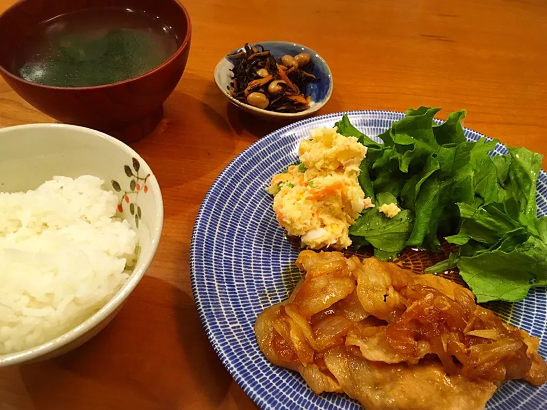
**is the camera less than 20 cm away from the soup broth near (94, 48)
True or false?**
False.

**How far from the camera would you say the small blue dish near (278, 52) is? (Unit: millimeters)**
~500 mm.

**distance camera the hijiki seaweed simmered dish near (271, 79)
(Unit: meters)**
~0.467 m.

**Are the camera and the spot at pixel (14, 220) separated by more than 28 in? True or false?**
False.

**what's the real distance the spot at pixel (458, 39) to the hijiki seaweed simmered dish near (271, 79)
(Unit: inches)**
~8.0 in.

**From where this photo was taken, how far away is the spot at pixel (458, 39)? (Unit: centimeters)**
~56.5 cm.

